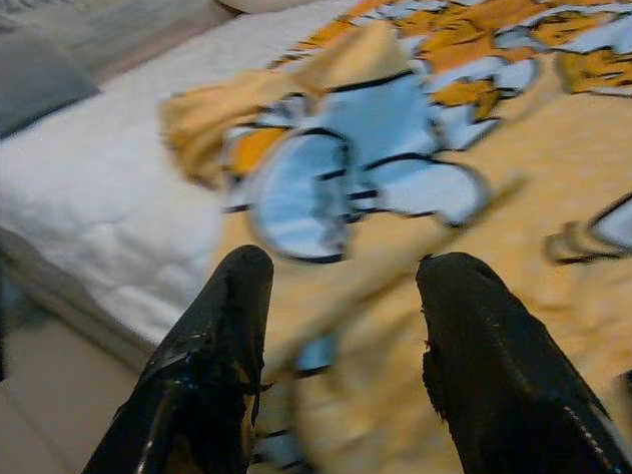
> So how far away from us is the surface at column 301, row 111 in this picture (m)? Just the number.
0.455
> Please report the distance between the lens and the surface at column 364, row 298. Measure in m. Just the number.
0.300
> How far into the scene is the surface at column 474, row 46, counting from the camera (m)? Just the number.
0.603
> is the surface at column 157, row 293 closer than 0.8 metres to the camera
Yes
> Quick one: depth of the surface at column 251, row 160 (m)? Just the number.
0.390
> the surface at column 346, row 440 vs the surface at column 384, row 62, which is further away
surface at column 384, row 62
